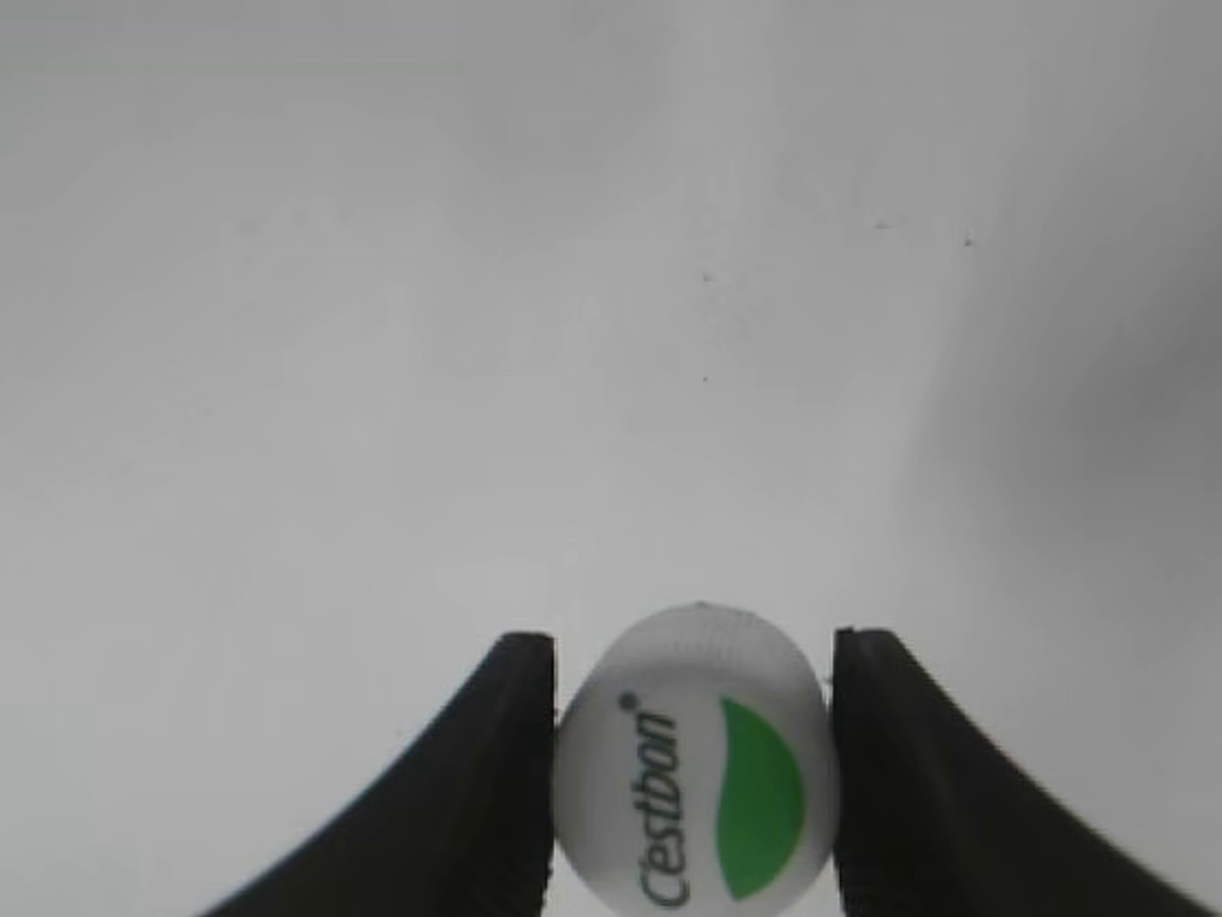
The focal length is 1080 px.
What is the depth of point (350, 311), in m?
0.168
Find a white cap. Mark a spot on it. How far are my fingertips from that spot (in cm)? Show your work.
Where the fingertips would meet: at (698, 714), depth ≈ 12.1 cm
White cap: at (693, 768), depth ≈ 10.4 cm
Ahead = object depth - fingertip depth = 10.4 - 12.1 = -1.7 cm
Right of the fingertips ≈ 0.0 cm
Down from the fingertips ≈ 0.2 cm
Total distance = √(ahead² + right² + down²) = √((-1.7)² + 0.0² + 0.2²) = 1.7 cm
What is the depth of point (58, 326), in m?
0.171
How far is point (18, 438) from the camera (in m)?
0.176
